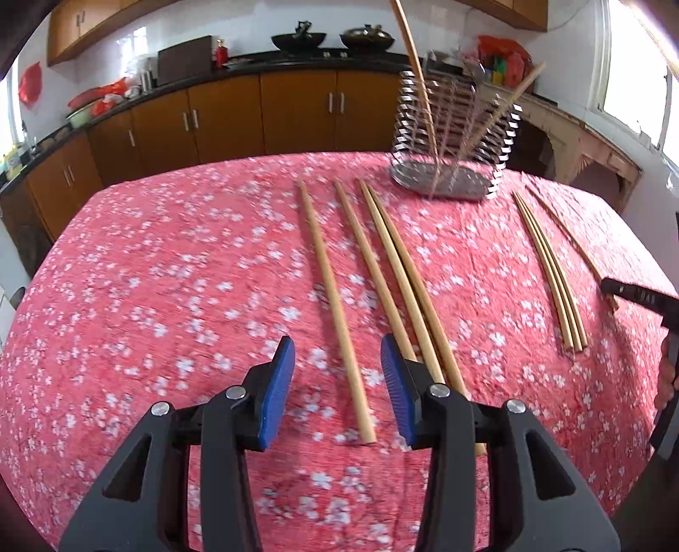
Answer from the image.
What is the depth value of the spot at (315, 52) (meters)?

1.08

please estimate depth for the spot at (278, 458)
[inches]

4

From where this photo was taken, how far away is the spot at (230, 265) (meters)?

0.19

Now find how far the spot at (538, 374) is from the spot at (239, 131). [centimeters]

147

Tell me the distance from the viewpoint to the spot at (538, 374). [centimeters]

13

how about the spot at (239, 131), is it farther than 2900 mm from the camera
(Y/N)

N

